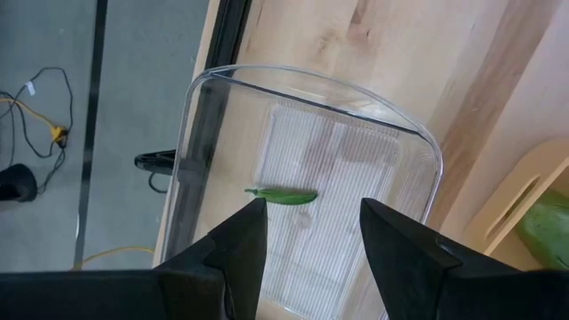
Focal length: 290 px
left/right distance from the fingertips to the small green chilli
Measure in mm.
Answer: Estimate: 14 mm left.
Would the gripper still be short of the small green chilli after advancing 300 mm in the direction it points?
Answer: no
